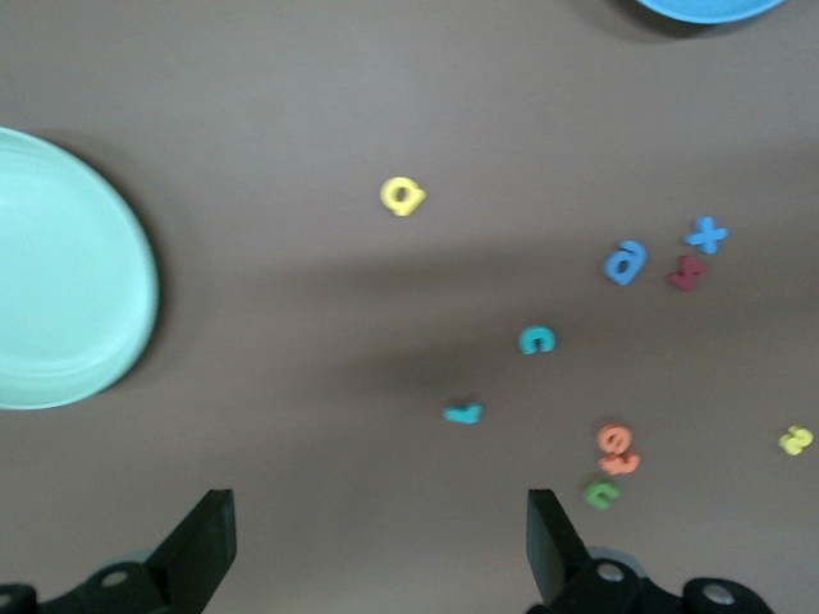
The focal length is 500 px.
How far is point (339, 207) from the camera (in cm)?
36.9
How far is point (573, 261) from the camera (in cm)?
39.3
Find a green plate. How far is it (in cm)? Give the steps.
Pixel: (78, 269)
Opposite edges: (79, 160), (79, 399)
Size in pixels = 399 - 160 = 239 px
Actual size ≈ 17.2 cm
Distance = focal length × actual size / size in pixels = 500 × 17.2 / 239 = 36.0 cm
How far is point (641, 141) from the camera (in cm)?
37.3
